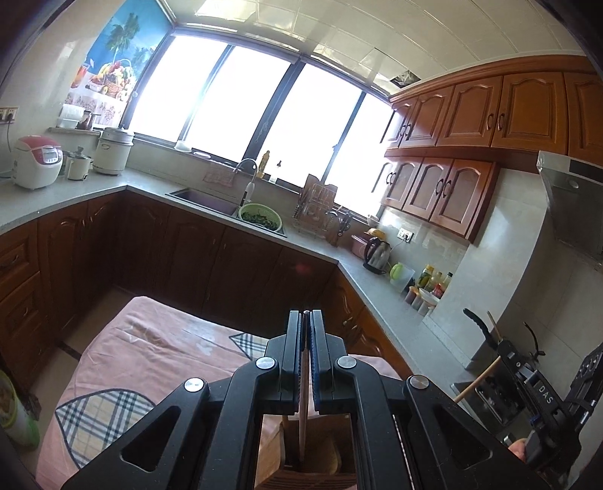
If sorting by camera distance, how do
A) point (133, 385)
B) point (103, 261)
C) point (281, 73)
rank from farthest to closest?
1. point (281, 73)
2. point (103, 261)
3. point (133, 385)

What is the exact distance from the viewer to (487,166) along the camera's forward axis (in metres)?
0.841

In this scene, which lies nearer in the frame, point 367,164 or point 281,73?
point 281,73

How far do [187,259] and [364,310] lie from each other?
1.079 meters

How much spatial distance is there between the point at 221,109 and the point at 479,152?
192.1cm

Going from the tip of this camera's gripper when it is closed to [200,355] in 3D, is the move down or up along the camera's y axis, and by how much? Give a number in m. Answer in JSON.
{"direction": "down", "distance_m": 0.164}

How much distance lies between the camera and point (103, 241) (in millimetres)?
1059

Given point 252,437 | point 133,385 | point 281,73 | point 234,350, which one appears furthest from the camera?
point 281,73

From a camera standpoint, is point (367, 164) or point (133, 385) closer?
point (133, 385)

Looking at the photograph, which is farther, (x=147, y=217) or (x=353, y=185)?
(x=353, y=185)

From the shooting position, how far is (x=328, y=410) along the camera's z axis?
0.069 meters

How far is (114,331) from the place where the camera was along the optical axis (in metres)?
0.344

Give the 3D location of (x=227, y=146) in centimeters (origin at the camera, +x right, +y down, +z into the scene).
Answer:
(-64.4, -96.0, 175.6)

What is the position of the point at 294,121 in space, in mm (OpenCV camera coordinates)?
(-75, -1216, 1813)

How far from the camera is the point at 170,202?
1.194m

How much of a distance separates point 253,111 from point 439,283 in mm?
1951

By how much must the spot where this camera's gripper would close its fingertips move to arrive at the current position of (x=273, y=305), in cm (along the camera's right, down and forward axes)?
(-20.1, 27.5, 141.7)

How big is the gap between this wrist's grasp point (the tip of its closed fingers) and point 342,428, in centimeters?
22.4

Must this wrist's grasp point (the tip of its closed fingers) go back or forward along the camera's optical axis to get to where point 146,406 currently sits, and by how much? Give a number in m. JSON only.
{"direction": "forward", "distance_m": 0.123}

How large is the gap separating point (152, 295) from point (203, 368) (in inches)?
51.12

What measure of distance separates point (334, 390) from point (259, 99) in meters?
2.154

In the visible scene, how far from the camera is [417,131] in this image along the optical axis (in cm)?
141.5

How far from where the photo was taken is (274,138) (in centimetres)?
184.0

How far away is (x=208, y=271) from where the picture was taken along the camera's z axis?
1.383 meters

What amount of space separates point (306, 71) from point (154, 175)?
1.626m

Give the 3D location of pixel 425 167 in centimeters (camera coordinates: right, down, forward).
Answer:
(86.2, -64.2, 139.5)

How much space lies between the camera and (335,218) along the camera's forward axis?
6.567 feet
